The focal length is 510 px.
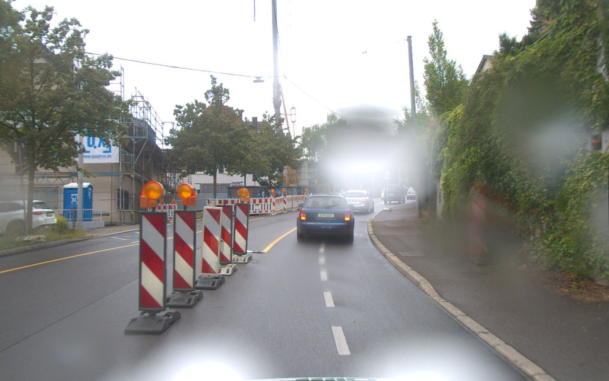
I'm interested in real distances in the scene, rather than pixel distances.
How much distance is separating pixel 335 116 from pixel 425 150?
191 feet

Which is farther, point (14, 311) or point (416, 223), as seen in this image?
point (416, 223)

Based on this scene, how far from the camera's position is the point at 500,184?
10060 millimetres

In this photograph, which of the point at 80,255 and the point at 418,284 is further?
the point at 80,255

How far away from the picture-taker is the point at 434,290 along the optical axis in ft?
25.7

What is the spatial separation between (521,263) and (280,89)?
4189cm

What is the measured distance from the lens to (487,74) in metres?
11.1

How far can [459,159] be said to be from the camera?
37.3ft

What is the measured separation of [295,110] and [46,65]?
36608 millimetres

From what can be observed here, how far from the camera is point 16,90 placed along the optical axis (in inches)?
593

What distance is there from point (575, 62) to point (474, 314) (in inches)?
165

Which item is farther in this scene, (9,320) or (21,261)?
(21,261)

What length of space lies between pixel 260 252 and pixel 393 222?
1164 cm

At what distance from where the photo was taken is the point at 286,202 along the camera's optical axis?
34.5 metres

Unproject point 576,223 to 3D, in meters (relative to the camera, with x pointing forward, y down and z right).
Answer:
(7.82, 0.53, 4.08)

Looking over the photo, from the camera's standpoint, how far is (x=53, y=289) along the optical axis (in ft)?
26.8

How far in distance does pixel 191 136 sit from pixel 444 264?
2468cm

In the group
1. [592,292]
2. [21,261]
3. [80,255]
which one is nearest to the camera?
[592,292]

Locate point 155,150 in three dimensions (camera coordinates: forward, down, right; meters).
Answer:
(34.18, -2.37, -10.24)

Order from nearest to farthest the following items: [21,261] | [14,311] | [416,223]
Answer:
1. [14,311]
2. [21,261]
3. [416,223]

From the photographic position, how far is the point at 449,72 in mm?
22600

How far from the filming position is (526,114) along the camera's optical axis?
338 inches

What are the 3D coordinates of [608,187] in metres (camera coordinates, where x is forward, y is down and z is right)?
(7.22, 0.00, 4.22)
